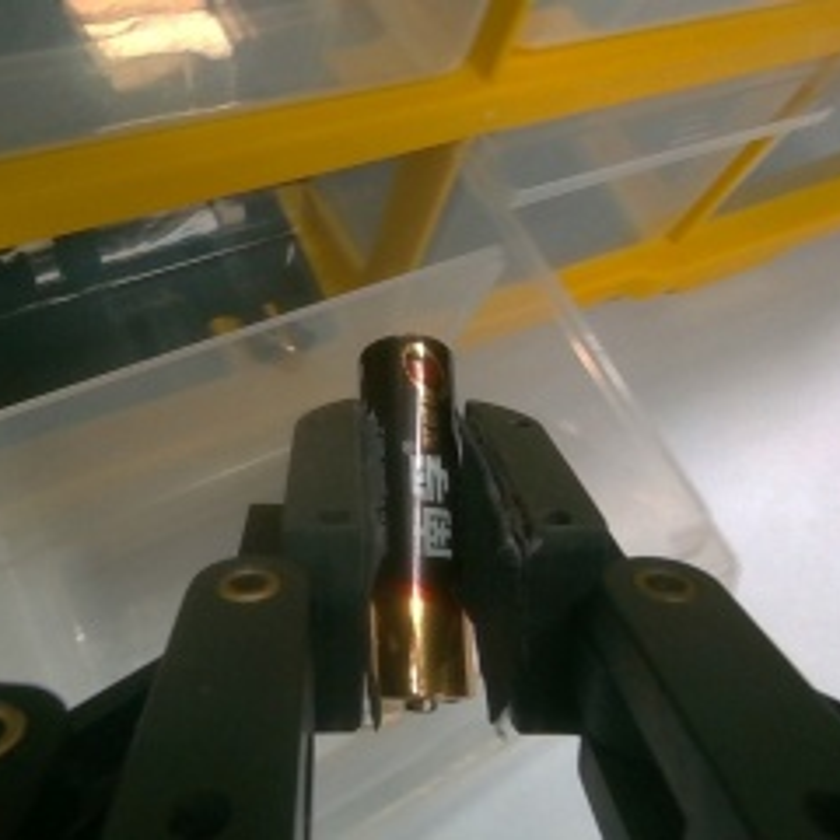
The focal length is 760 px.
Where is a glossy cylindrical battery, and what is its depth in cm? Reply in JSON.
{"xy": [418, 624], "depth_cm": 8.6}
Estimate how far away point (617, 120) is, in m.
0.17
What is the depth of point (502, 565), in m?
0.08
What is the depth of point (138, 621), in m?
0.20
